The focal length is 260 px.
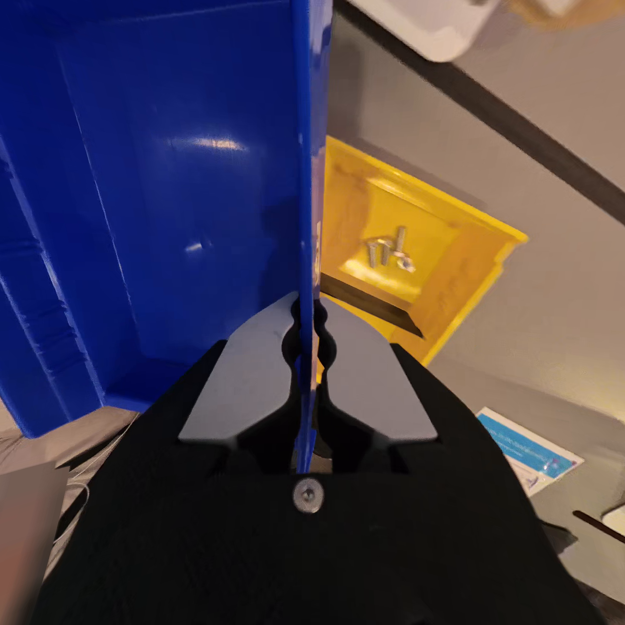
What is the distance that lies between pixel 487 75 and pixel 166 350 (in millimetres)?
437

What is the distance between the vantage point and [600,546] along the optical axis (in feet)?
1.937

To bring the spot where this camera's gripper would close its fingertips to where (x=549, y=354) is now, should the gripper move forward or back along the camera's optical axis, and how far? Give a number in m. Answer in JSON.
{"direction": "forward", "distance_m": 0.250}

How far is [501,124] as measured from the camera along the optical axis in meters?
0.294

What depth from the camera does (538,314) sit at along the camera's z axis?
374mm

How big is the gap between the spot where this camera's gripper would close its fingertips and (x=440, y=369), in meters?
0.368

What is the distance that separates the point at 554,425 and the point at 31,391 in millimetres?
679

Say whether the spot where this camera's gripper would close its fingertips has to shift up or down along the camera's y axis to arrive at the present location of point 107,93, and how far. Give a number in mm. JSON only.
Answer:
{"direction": "up", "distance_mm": 140}

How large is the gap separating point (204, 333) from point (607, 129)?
0.474m

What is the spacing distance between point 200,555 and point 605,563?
105.5 centimetres

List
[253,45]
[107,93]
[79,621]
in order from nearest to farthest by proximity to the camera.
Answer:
[79,621], [253,45], [107,93]

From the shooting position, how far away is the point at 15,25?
0.492 feet

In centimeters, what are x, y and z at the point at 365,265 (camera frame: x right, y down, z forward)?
(7.5, -6.7, 37.5)

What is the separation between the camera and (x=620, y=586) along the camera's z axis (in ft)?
2.082

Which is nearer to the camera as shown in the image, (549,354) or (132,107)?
(132,107)

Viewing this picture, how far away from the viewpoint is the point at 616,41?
0.843 feet

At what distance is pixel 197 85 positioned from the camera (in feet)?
0.534

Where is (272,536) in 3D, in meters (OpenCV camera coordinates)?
(-0.007, 0.038, 0.045)

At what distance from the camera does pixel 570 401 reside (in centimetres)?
42.3

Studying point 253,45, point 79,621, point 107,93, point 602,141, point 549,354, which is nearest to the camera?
point 79,621

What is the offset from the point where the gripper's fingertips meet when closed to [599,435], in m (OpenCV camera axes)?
(0.485, 0.213, 0.296)

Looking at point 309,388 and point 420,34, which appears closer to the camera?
point 309,388

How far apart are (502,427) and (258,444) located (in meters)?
0.549

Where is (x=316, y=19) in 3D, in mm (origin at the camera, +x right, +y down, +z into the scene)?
(1, -89, 80)

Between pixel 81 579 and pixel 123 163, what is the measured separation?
23.8 cm

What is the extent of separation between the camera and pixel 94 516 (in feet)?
0.166
